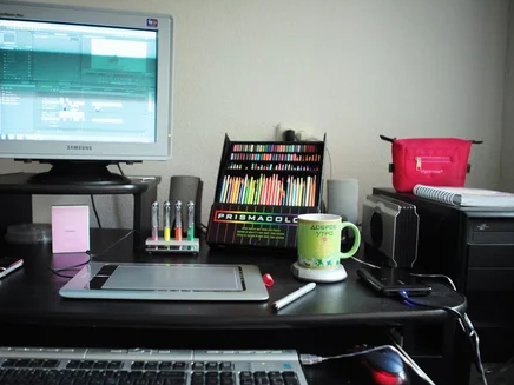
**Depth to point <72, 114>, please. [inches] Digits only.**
38.3

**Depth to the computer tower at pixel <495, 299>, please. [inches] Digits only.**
34.4

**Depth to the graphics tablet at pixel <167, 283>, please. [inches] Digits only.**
31.4

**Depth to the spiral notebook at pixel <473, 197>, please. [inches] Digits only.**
34.4

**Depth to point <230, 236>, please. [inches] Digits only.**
38.9

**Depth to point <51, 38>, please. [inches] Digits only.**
37.6

